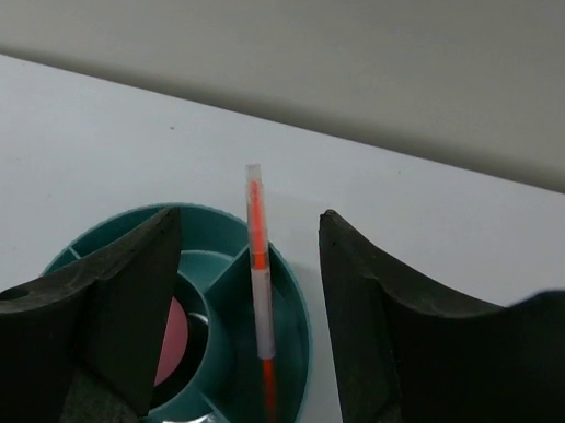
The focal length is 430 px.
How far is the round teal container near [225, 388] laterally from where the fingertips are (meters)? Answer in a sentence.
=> The lateral shift required before the jaws line up with the round teal container near [225, 388] is 0.014 m left.
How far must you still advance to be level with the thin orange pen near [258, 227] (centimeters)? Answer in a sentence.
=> For the fingertips to be even with the thin orange pen near [258, 227], the arm must advance 3.7 cm.
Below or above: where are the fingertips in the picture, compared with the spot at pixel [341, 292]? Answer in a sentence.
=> The fingertips appear above the spot at pixel [341, 292] in the picture.
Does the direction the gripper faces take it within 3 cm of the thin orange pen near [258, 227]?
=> nope
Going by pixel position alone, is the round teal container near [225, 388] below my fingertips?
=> Yep.
